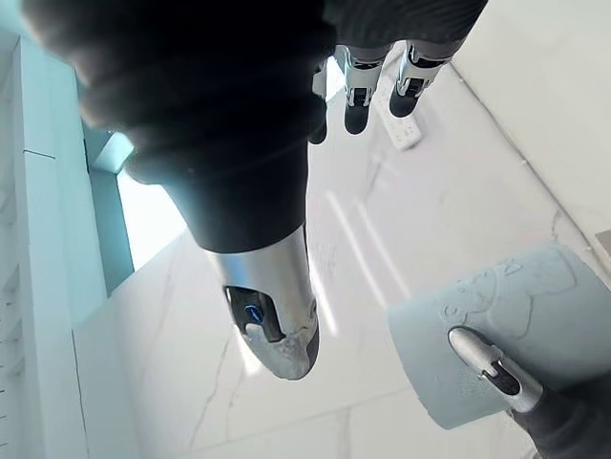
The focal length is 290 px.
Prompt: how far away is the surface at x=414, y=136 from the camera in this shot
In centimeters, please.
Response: 82.4 cm

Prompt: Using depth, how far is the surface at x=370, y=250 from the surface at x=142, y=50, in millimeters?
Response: 832 mm

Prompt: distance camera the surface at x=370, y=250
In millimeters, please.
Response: 840 mm

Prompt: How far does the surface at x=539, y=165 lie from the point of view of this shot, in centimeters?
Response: 53.5 cm

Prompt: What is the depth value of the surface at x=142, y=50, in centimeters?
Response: 4.3 cm

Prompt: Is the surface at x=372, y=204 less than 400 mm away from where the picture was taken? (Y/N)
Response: N

